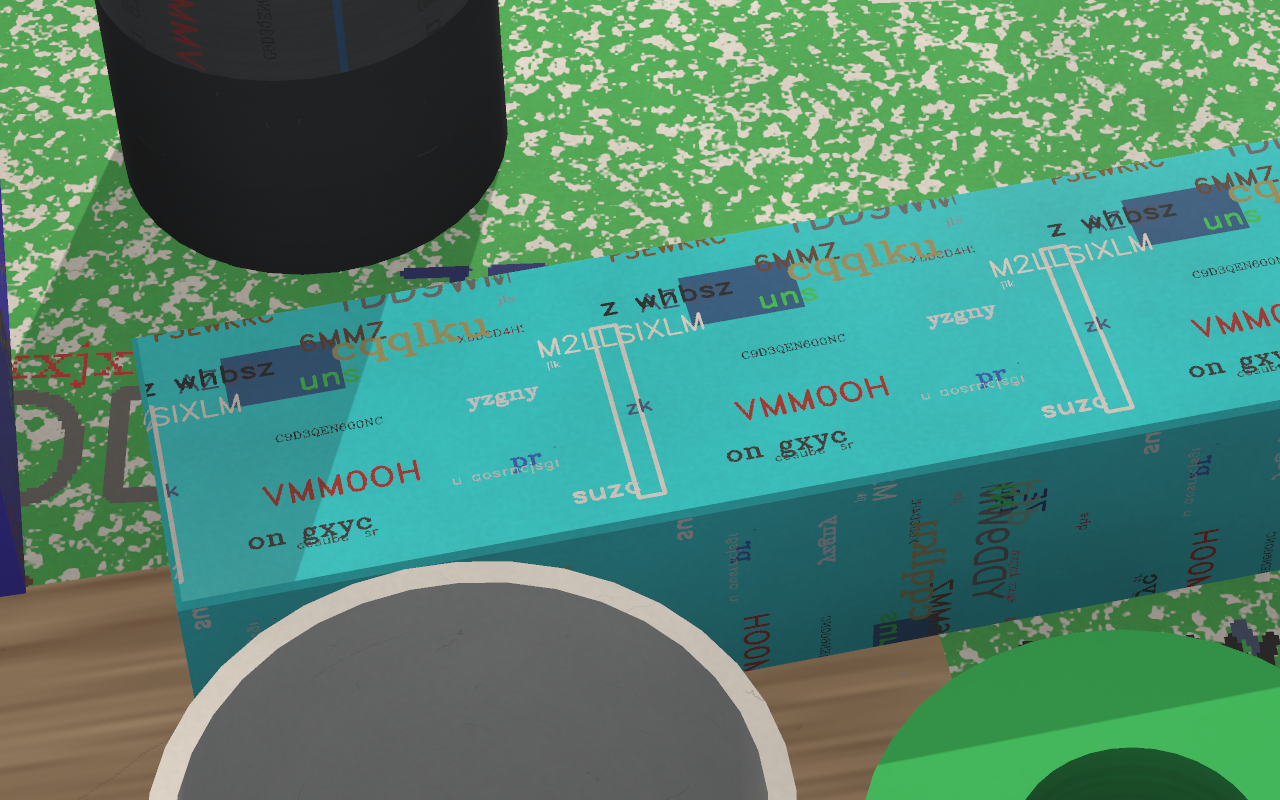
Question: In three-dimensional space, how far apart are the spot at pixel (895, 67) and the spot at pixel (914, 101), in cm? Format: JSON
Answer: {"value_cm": 0.8}

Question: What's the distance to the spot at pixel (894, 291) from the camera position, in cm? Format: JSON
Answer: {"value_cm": 48.1}

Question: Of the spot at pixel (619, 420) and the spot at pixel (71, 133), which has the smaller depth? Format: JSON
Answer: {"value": "spot at pixel (619, 420)"}

